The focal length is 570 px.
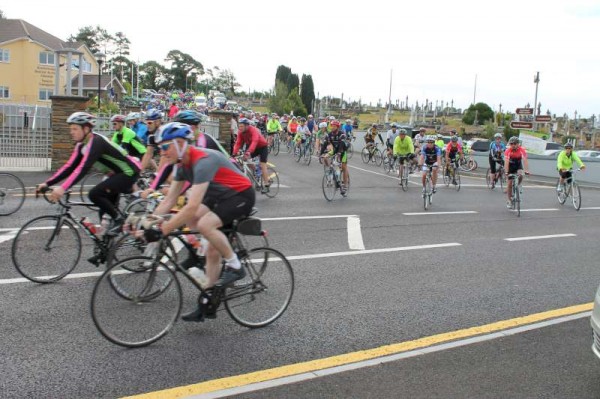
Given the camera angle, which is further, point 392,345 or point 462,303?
point 462,303

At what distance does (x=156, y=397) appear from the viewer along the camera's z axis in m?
3.98

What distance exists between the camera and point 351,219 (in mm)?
12117

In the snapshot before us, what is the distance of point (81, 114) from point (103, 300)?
2.86 meters

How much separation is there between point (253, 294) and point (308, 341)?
0.74m

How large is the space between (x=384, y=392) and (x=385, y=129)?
48.4 metres

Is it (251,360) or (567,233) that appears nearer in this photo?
(251,360)

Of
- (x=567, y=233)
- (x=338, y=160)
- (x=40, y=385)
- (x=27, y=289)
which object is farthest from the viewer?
(x=338, y=160)

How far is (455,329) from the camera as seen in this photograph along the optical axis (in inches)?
221

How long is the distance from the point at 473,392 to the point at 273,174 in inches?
460

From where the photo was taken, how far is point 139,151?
10539 mm

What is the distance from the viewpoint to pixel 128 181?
7137 mm

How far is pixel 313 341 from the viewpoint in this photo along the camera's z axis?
518cm

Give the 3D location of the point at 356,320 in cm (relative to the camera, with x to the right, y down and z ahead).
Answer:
(57, 123, 580)

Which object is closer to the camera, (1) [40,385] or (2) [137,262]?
(1) [40,385]

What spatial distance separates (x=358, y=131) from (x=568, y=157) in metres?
23.9

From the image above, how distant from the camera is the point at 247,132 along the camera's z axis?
1390 centimetres

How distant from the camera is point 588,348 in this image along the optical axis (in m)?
5.22

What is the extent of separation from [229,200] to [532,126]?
152ft

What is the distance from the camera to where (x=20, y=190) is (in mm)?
10750

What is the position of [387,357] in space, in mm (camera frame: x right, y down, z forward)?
(740, 1337, 4840)

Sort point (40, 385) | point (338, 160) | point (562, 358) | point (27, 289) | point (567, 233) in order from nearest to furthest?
1. point (40, 385)
2. point (562, 358)
3. point (27, 289)
4. point (567, 233)
5. point (338, 160)

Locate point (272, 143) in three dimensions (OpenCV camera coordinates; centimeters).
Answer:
(-142, -290, 2958)
